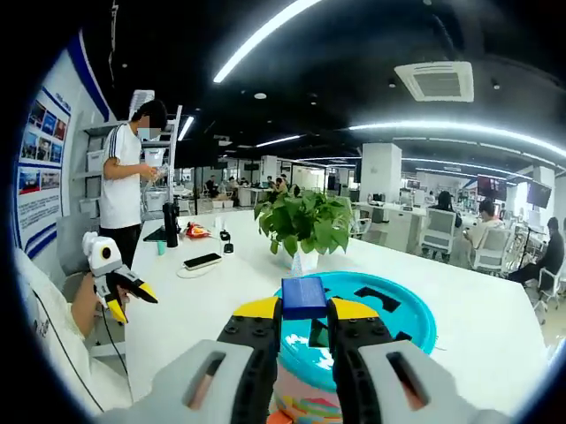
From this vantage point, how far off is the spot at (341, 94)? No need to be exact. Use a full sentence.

The camera sees the spot at (341, 94) at a depth of 2.7 metres.

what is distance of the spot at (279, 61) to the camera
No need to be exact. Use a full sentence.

Looking through the camera, the spot at (279, 61) is about 1.9 metres away.

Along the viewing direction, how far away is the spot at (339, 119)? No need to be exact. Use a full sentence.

The spot at (339, 119) lies at roughly 3.8 metres from the camera.

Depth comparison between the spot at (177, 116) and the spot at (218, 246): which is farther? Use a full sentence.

Between the spot at (218, 246) and the spot at (177, 116), the one that lies farther from the camera is the spot at (177, 116).

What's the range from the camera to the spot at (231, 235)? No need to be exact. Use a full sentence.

From the lens, the spot at (231, 235) is about 1.1 metres away.

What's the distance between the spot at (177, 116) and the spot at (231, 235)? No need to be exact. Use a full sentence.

distance from the spot at (177, 116) to the spot at (231, 235) is roughly 1.7 metres

